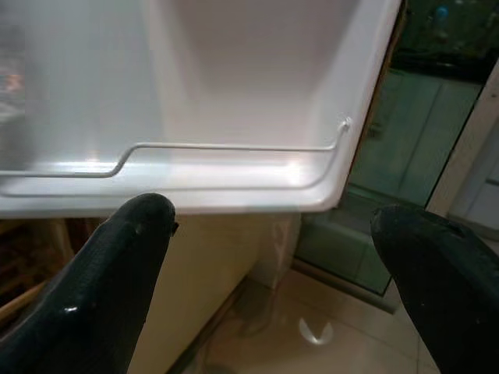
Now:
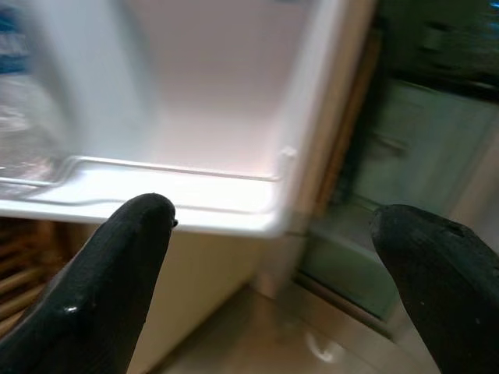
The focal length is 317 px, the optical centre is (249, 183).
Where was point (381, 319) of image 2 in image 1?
[379, 293]
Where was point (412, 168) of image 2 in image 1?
[399, 147]
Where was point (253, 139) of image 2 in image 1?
[299, 113]
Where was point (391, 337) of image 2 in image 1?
[389, 311]
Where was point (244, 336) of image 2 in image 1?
[250, 326]
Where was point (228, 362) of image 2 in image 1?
[238, 353]
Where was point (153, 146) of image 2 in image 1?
[198, 126]
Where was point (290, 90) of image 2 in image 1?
[341, 59]
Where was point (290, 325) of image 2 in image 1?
[293, 310]
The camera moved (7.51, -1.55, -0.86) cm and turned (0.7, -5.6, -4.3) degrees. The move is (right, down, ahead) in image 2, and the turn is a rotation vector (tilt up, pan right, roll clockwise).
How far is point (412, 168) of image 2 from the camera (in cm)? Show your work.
Match in image 1: (399, 147)
Lens distortion: small
With the camera's turn undone = (399, 147) rotated by (-0.7, 5.6, 4.3) degrees = (441, 162)
Shift in x = 441 - 412 = 29 px
Pixels from centre = 441 - 249 = 192 px
Depth = (focal length * move right - pixels from centre * move ahead) / shift = (317 * 7.51 - 192 * (-0.86)) / 29 = (2380.67 - (-165.12)) / 29 = 2545.79 / 29 = 87.8 cm
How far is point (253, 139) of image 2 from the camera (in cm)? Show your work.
Match in image 1: (299, 113)
Lens distortion: small
With the camera's turn undone = (299, 113) rotated by (-0.7, 5.6, 4.3) degrees = (336, 121)
Shift in x = 336 - 253 = 83 px
Pixels from centre = 336 - 249 = 87 px
Depth = (focal length * move right - pixels from centre * move ahead) / shift = (317 * 7.51 - 87 * (-0.86)) / 83 = (2380.67 - (-74.82)) / 83 = 2455.49 / 83 = 29.6 cm
